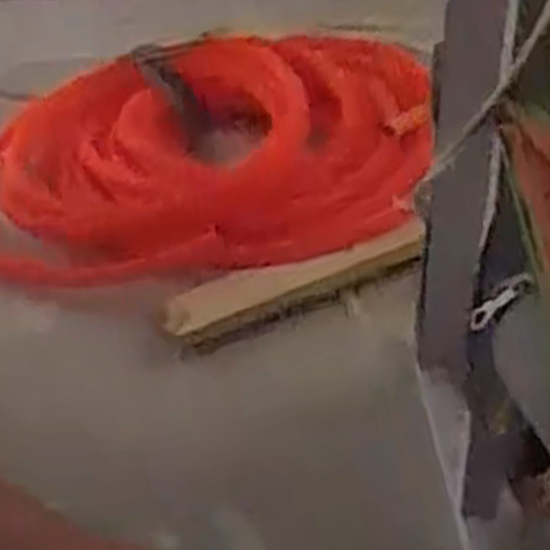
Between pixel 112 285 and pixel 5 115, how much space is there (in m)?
0.441

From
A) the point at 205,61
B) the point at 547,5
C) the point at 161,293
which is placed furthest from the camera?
the point at 205,61

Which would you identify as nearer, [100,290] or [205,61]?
[100,290]

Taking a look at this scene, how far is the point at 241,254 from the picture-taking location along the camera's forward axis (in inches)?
42.65

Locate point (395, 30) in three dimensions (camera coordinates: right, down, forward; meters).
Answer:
(0.177, -0.360, 1.651)

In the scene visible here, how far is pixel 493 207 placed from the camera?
0.689 metres

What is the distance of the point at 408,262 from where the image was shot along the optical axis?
1019mm

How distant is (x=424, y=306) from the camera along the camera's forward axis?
904 millimetres

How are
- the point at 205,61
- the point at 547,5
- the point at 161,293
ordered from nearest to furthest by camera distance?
the point at 547,5 < the point at 161,293 < the point at 205,61

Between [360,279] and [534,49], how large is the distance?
1.555ft

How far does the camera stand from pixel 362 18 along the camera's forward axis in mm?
1652

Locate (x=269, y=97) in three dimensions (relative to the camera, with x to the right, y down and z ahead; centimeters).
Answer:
(-0.6, -19.1, 120.0)

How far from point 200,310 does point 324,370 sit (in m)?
0.128

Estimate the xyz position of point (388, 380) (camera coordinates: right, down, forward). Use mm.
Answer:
(103, 96, 1003)

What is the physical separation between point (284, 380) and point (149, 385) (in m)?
0.119

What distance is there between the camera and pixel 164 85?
3.872ft

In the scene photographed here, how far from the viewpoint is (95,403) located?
99.7 cm

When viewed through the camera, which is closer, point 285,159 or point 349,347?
point 349,347

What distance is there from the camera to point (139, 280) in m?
0.993

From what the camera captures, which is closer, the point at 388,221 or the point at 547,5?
the point at 547,5

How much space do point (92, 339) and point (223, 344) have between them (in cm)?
12.0

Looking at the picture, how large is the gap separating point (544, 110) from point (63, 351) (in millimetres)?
547
